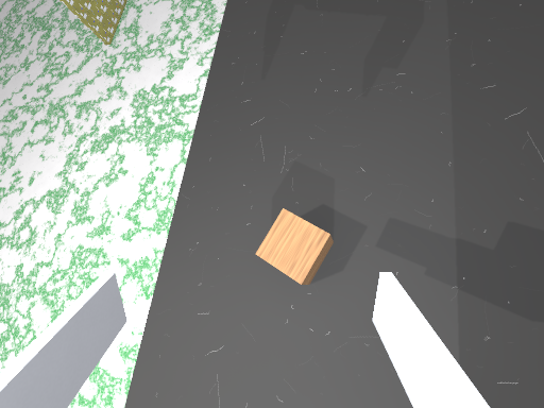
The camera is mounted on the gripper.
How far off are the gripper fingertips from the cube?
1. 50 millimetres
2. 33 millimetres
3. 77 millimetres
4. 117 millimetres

4

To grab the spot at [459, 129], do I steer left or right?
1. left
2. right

2

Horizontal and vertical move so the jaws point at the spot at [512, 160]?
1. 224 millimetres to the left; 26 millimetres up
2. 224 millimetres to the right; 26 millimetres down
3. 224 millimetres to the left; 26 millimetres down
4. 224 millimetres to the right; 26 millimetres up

4

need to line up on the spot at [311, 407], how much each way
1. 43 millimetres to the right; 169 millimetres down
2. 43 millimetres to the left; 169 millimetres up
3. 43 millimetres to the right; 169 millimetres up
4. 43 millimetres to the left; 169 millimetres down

1

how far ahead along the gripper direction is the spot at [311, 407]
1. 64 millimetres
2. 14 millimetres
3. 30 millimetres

1

